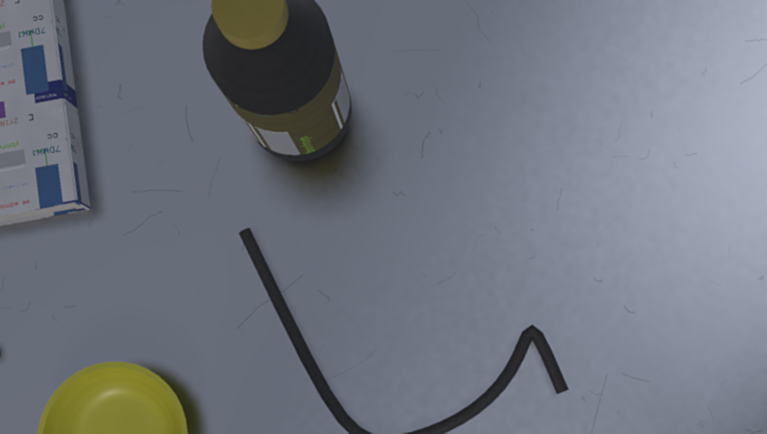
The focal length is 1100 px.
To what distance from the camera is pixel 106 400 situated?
58.2cm

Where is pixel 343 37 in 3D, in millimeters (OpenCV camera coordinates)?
(-22, -100, 615)

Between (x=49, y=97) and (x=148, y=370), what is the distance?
157 millimetres

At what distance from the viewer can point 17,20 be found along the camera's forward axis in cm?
60.3

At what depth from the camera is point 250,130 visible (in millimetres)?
566

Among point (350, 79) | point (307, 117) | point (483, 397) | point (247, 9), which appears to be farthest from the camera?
point (350, 79)

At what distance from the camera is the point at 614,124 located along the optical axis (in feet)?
1.960

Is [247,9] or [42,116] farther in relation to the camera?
[42,116]

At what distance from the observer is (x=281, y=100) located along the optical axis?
1.617 ft

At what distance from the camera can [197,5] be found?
2.043 feet

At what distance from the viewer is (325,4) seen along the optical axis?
619 mm

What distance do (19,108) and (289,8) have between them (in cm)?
20.0

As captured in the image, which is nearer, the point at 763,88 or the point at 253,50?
the point at 253,50

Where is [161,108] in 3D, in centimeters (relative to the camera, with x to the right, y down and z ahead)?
(-12.3, -6.0, 61.3)

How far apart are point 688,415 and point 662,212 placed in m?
0.106

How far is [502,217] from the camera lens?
59.2 centimetres

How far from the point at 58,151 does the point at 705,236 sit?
0.347 metres
